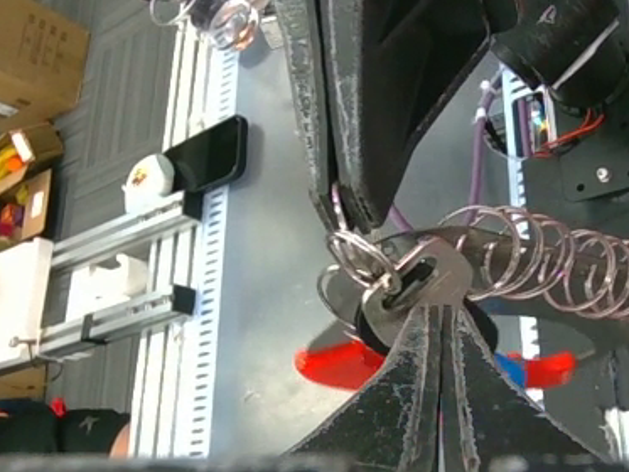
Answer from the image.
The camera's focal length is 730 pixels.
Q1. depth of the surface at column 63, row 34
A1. ~3003 mm

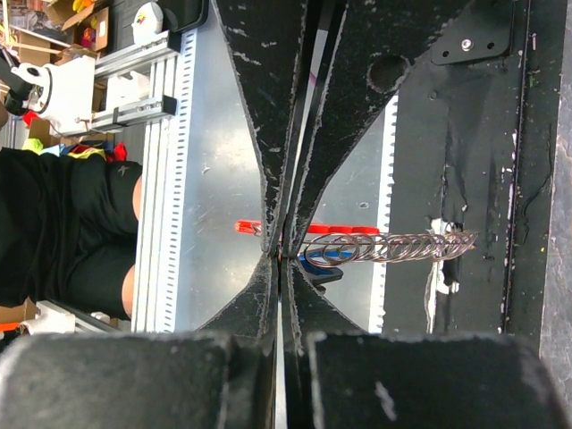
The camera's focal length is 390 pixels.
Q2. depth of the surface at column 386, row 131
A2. ~420 mm

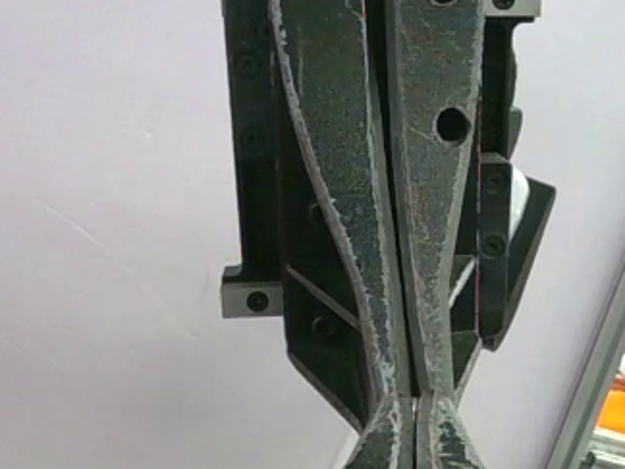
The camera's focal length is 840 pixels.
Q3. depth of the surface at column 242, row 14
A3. ~207 mm

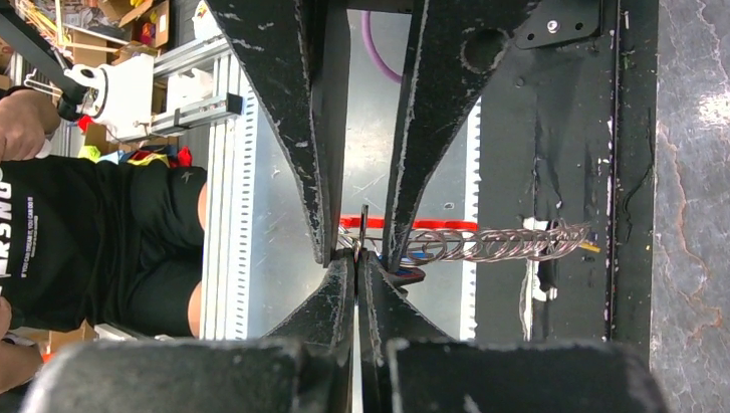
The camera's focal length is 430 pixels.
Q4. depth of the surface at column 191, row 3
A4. ~2316 mm

